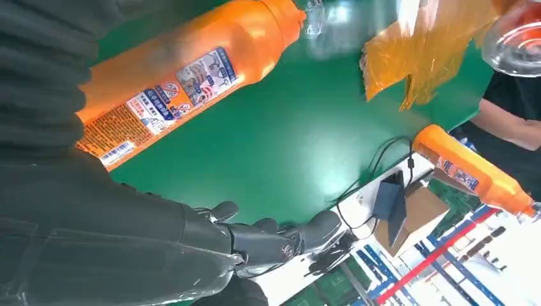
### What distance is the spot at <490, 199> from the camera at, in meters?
The spot at <490, 199> sits about 0.624 m away.

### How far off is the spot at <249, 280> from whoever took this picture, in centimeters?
Roughly 80.4 cm.

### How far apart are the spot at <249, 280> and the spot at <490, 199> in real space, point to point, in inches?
Somewhere around 25.5 in.

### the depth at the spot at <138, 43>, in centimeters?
28.1 cm or so.

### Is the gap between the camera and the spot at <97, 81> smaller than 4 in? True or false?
False.

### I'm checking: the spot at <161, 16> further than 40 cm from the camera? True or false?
False.

